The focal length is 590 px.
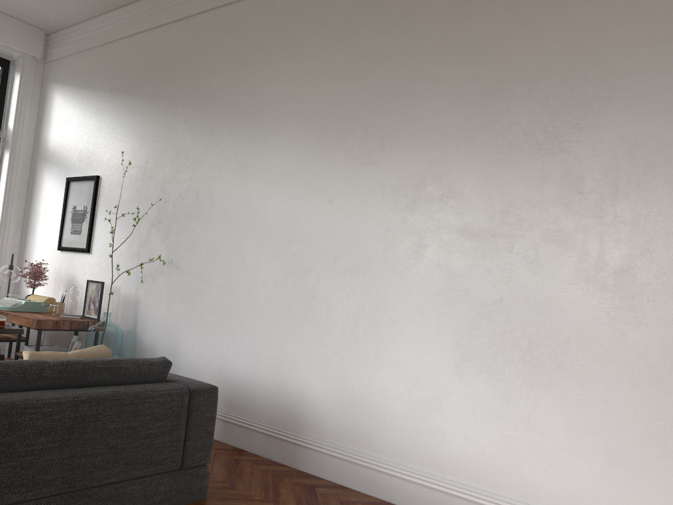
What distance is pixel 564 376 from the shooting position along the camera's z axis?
122 inches

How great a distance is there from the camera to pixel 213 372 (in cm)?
474

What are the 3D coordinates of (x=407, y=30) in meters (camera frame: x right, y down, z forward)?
(0.48, -1.49, 3.98)

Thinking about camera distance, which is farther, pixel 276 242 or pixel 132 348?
pixel 132 348

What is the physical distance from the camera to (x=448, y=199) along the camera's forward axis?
3640 mm

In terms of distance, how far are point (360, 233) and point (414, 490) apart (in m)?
1.67

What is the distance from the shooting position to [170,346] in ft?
16.8

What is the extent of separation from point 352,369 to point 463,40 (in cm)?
223

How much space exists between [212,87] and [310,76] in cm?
114

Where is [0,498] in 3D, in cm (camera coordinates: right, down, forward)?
(-141, 103, 245)

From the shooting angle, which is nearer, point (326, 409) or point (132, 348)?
point (326, 409)

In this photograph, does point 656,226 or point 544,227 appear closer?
point 656,226

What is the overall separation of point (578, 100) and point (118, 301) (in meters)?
4.43

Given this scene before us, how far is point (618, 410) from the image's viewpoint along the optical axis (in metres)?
2.91

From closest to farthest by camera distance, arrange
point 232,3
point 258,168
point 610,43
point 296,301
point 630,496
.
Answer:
1. point 630,496
2. point 610,43
3. point 296,301
4. point 258,168
5. point 232,3

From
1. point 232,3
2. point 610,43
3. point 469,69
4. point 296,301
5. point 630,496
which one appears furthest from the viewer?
point 232,3

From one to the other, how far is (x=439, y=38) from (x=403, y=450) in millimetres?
2623

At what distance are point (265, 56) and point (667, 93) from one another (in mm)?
3008

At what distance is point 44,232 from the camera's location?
675 centimetres

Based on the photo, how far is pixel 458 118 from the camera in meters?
3.67

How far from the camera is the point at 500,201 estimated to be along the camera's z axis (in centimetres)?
343

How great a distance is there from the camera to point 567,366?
10.1 feet

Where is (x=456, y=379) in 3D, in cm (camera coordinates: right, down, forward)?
(71, 75, 346)
